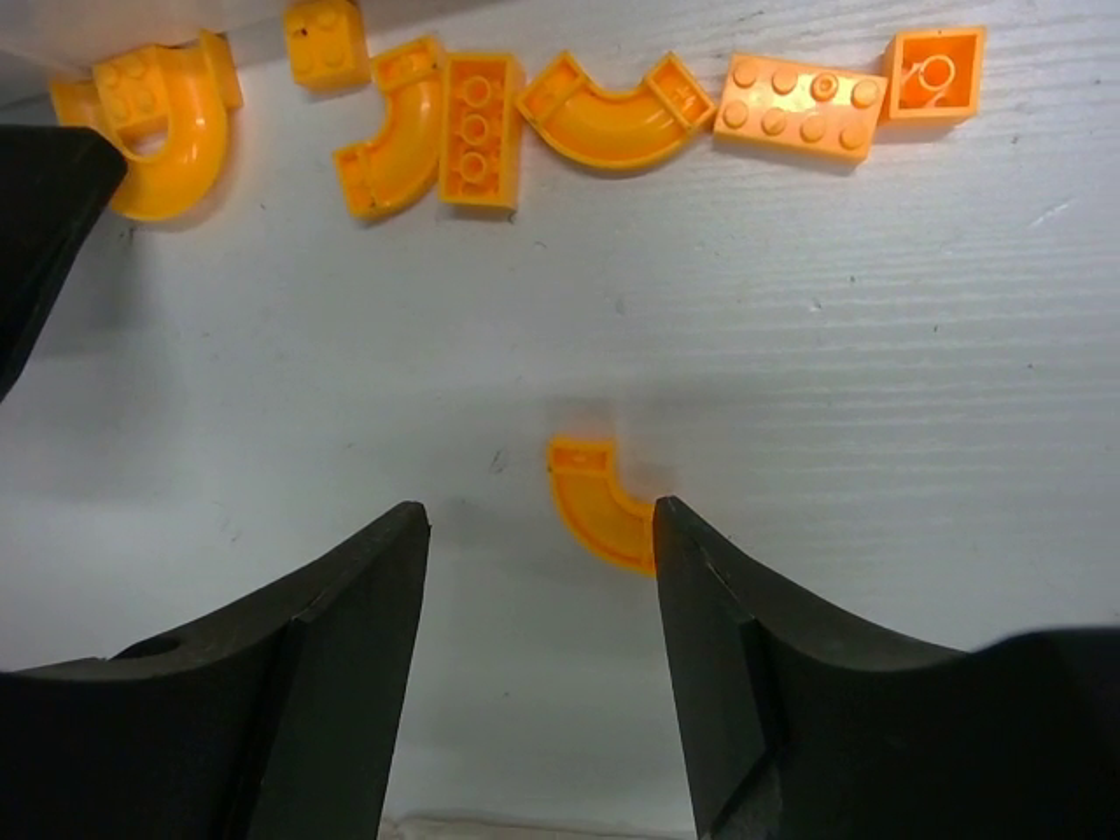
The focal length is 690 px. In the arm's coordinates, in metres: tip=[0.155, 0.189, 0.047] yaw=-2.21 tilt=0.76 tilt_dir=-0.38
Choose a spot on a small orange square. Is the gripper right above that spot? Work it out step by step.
Small orange square: at (931, 65)
Where the gripper would land: (563, 490)
Offset right in the picture ≈ 0.076 m
Offset up in the picture ≈ 0.090 m
Picture right, in the arm's axes = (cos(yaw), sin(yaw)) = (cos(-2.21), sin(-2.21)) = (-0.597, -0.803)
Picture up, in the arm's axes = (-sin(yaw), cos(yaw)) = (0.803, -0.597)
Move = offset right × picture right + offset up × picture up = 0.076 × (-0.597, -0.803) + 0.090 × (0.803, -0.597) = (0.027, -0.115) m
New position = tip + move = (0.155, 0.189) + (0.027, -0.115) = (0.182, 0.074) m
Distance to move = √(0.027² + (-0.115)²) = 0.118 m
Lined up (within 0.02 m)? 0.118 ≥ 0.02, so no
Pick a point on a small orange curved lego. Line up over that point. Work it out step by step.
Small orange curved lego: at (604, 130)
Where the gripper would land: (563, 490)
Offset right in the picture ≈ 0.011 m
Offset up in the picture ≈ 0.083 m
Picture right, in the arm's axes = (cos(yaw), sin(yaw)) = (cos(-2.21), sin(-2.21)) = (-0.597, -0.803)
Picture up, in the arm's axes = (-sin(yaw), cos(yaw)) = (0.803, -0.597)
Move = offset right × picture right + offset up × picture up = 0.011 × (-0.597, -0.803) + 0.083 × (0.803, -0.597) = (0.060, -0.058) m
New position = tip + move = (0.155, 0.189) + (0.060, -0.058) = (0.215, 0.131) m
Distance to move = √(0.060² + (-0.058)²) = 0.083 m
Lined up before moving (within 0.02 m)? 0.083 ≥ 0.02, so no
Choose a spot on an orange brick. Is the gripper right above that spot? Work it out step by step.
Orange brick: at (779, 104)
Where the gripper would land: (563, 490)
Offset right in the picture ≈ 0.048 m
Offset up in the picture ≈ 0.085 m
Picture right, in the arm's axes = (cos(yaw), sin(yaw)) = (cos(-2.21), sin(-2.21)) = (-0.597, -0.803)
Picture up, in the arm's axes = (-sin(yaw), cos(yaw)) = (0.803, -0.597)
Move = offset right × picture right + offset up × picture up = 0.048 × (-0.597, -0.803) + 0.085 × (0.803, -0.597) = (0.040, -0.089) m
New position = tip + move = (0.155, 0.189) + (0.040, -0.089) = (0.195, 0.100) m
Distance to move = √(0.040² + (-0.089)²) = 0.098 m
Lined up (within 0.02 m)? 0.098 ≥ 0.02, so no
